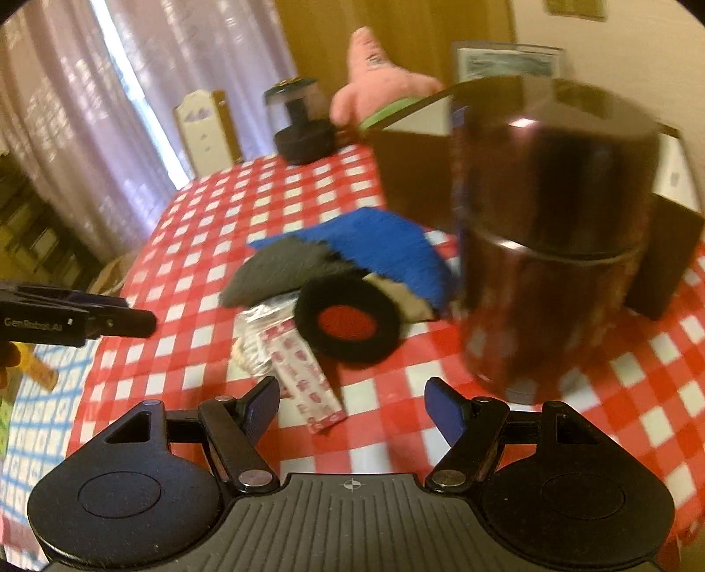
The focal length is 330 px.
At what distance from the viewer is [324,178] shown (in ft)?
1.701

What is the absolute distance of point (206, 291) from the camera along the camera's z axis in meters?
0.386

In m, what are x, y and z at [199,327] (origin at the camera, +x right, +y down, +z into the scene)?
(-0.170, 0.026, 0.342)

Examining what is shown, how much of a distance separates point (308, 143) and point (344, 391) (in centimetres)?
47.4

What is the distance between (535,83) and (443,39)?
624 millimetres

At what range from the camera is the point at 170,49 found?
991 mm

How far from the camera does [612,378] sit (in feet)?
0.618

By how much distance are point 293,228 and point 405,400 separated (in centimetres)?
29.2

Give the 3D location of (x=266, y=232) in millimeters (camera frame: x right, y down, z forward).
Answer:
(-119, -100, 446)

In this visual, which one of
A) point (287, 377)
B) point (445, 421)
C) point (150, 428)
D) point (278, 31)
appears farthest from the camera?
point (278, 31)

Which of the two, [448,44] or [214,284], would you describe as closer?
[214,284]

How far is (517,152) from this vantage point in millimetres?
98

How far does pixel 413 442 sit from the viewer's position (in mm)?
208

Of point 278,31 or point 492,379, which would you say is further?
point 278,31

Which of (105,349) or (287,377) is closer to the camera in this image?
(287,377)

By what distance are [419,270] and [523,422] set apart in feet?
0.595

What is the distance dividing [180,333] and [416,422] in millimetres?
276

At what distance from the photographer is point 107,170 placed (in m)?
1.362

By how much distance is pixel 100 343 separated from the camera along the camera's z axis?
36.6 cm

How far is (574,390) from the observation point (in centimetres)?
19.5

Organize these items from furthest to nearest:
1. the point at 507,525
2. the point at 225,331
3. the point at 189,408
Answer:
the point at 225,331 → the point at 189,408 → the point at 507,525

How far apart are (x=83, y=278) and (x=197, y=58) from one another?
1635 mm

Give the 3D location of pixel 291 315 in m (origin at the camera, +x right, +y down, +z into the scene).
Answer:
(-0.051, 0.010, 0.276)
